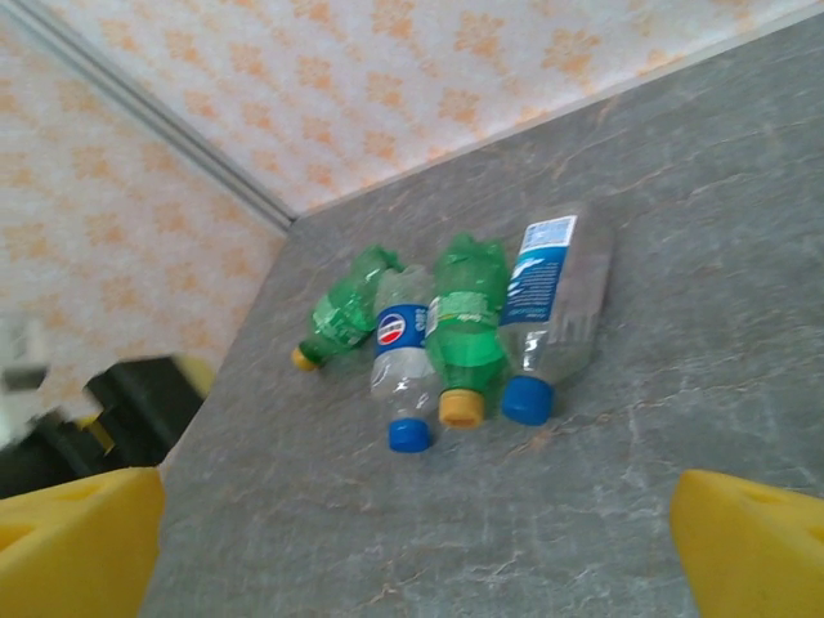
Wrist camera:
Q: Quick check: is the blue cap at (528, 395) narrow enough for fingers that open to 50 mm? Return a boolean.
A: true
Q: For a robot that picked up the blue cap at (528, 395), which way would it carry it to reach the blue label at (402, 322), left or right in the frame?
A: left
